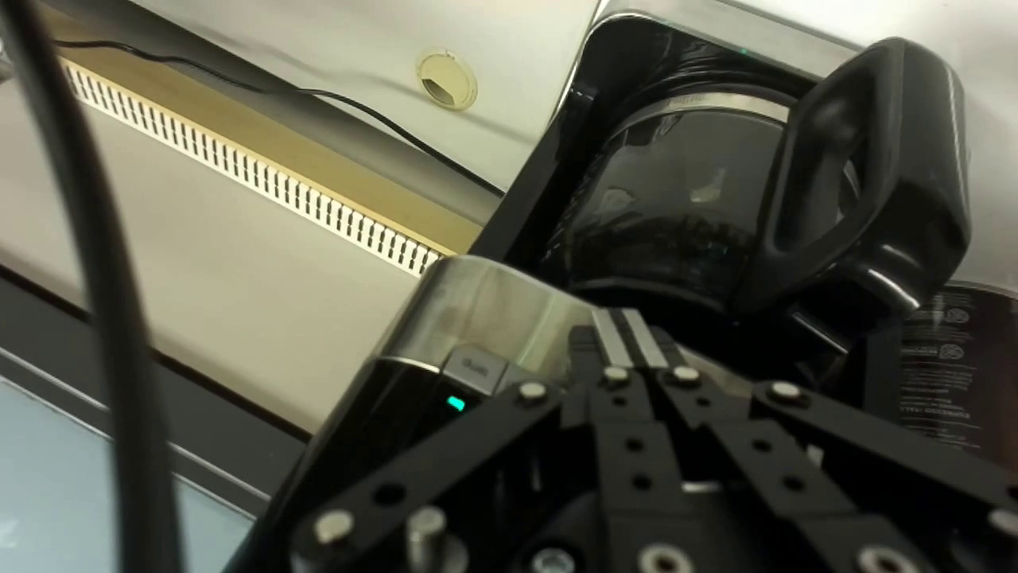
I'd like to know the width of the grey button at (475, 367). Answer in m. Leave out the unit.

0.016

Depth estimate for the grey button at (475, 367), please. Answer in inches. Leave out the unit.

6.6

